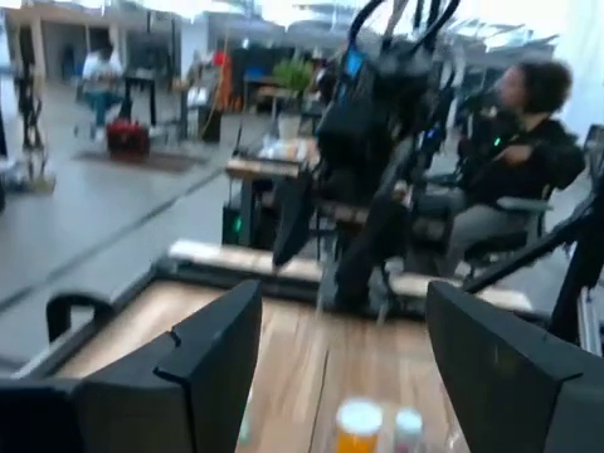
- I need to know: is the spot at pixel 48,103 over 2 m from the camera?
= yes
- In this picture, how far from the camera is the spot at pixel 69,142? Measure in m. No need to be exact.
= 5.2
- Which is the more distant of the spot at pixel 302,378 and the spot at pixel 298,73?
= spot at pixel 298,73
